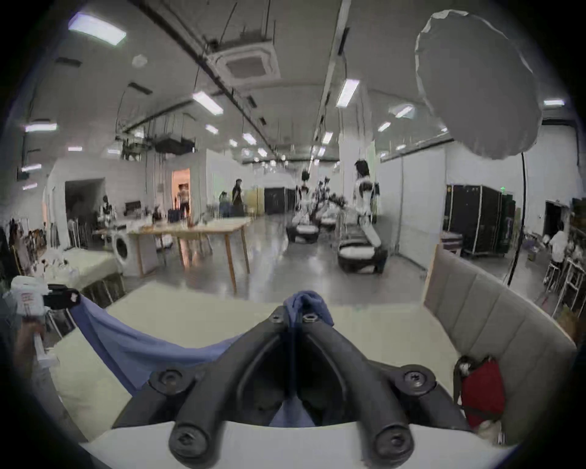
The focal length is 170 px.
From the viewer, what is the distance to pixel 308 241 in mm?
3713

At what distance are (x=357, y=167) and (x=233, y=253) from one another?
271.0 cm

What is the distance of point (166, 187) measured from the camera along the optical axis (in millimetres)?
6170

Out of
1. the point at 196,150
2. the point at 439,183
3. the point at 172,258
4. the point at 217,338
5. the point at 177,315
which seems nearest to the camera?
the point at 217,338

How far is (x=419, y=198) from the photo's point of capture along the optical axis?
7.166 feet

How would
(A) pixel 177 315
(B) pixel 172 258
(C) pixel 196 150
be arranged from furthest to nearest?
(C) pixel 196 150, (B) pixel 172 258, (A) pixel 177 315

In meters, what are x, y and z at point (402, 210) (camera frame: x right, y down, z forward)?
(1.931, -0.425, 2.657)

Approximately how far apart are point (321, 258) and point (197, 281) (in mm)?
2018

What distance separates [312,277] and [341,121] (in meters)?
5.241

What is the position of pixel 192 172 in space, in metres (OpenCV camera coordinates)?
(-4.140, -2.592, 6.090)

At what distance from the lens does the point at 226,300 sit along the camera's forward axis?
3.180 ft

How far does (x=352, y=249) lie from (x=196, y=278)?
7.369ft

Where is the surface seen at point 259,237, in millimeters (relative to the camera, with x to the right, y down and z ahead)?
(-892, 66, 4515)

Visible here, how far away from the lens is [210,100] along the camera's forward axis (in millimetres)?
2963

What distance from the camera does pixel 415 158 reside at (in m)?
2.138

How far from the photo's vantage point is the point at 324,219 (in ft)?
15.273

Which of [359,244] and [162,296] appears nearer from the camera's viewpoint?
[162,296]

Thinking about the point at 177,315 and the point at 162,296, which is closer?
the point at 177,315

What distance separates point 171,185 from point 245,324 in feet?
26.400

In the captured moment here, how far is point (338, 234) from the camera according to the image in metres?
4.388

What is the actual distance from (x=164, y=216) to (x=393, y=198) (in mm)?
4886

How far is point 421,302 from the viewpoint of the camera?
81.7 cm
